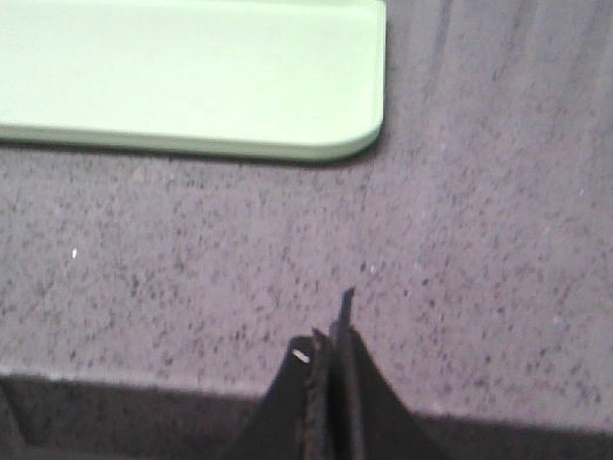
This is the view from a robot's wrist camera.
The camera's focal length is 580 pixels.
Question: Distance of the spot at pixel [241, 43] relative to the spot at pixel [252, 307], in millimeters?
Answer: 269 millimeters

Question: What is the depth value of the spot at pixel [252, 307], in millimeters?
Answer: 204 millimeters

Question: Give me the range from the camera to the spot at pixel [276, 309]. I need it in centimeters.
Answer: 20.3 centimeters

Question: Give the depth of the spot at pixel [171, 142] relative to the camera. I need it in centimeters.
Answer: 28.1 centimeters

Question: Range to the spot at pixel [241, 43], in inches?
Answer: 16.4 inches

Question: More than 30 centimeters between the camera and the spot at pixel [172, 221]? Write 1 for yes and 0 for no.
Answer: 0

